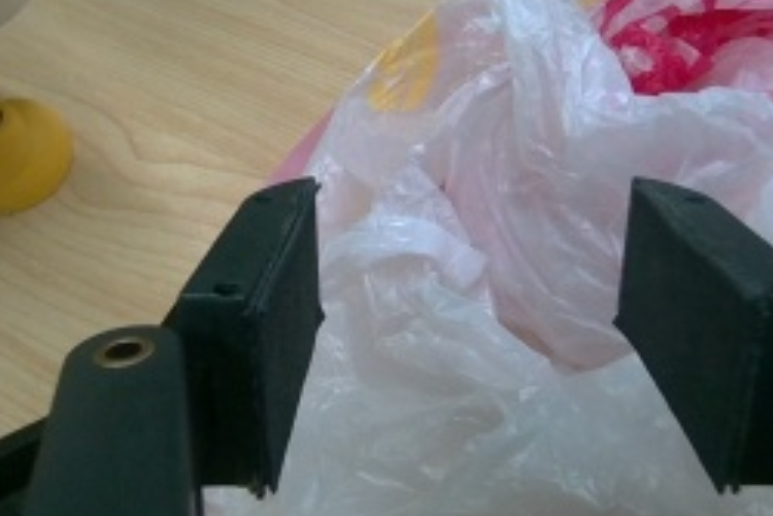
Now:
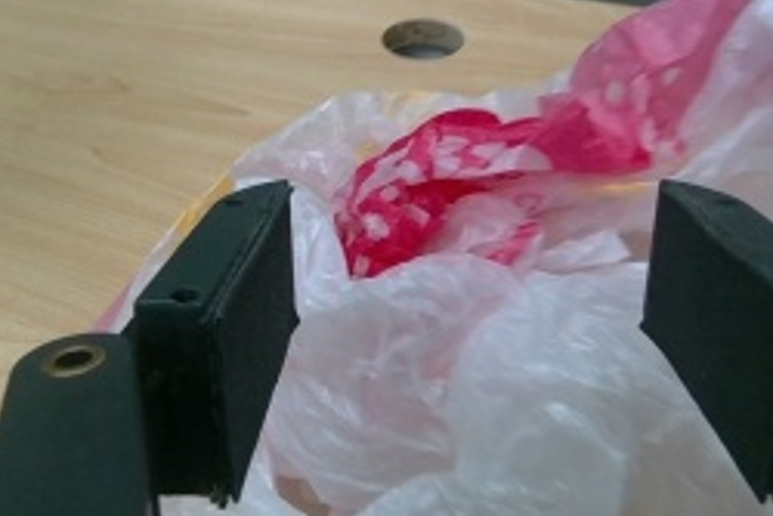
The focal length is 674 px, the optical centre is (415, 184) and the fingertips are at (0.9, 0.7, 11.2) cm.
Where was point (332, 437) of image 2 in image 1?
[587, 276]
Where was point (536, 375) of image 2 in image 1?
out of view
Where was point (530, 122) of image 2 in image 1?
out of view
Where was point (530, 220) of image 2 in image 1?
out of view
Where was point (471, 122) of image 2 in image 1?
out of view
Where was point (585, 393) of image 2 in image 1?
out of view
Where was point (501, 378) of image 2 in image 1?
out of view
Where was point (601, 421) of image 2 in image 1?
out of view
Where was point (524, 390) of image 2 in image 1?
out of view
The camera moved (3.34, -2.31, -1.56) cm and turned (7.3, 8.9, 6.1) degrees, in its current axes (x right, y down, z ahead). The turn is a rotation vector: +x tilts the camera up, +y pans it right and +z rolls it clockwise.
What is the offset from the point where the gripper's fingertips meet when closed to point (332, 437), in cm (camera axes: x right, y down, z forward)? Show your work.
Same point in image 1: (587, 276)
Lens distortion: small
Without the rotation = (587, 276) rotated by (-7.3, -8.9, -6.1) degrees = (495, 348)
Parallax in x = 495 − 332 = 163 px
Pixels from centre = 495 − 415 = 80 px
Depth = (focal length × move right − pixels from centre × move ahead) ÷ parallax = (674 × 3.34 − 80 × (-1.56)) ÷ 163 = (2251.16 − (-124.8)) ÷ 163 = 2375.96 ÷ 163 = 14.6 cm
Right of the camera = (x − centre x) × depth ÷ focal length = (332 − 415) × 14.6 ÷ 674 = -1.8 cm
Down from the camera = (y − centre y) × depth ÷ focal length = (437 − 184) × 14.6 ÷ 674 = 5.5 cm
From the fingertips = (right, down, depth) − fingertips = (-1.8, 5.5, 14.6) − (0.9, 0.7, 11.2) = (-2.7, 4.8, 3.4) cm
Is that point where the fingertips would close? no
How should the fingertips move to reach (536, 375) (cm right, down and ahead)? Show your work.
Same point in image 1: out of view, so can't triangulate
Depth ≈ 13.0 cm
Right of the camera = (x − centre x) × depth ÷ focal length = (536 − 415) × 13.0 ÷ 674 = 2.3 cm
Down from the camera = (y − centre y) × depth ÷ focal length = (375 − 184) × 13.0 ÷ 674 = 3.7 cm
From the fingertips = (right, down, depth) − fingertips = (2.3, 3.7, 13.0) − (0.9, 0.7, 11.2) = (1.4, 3.0, 1.8) cm
Is that point where the fingertips would close? no
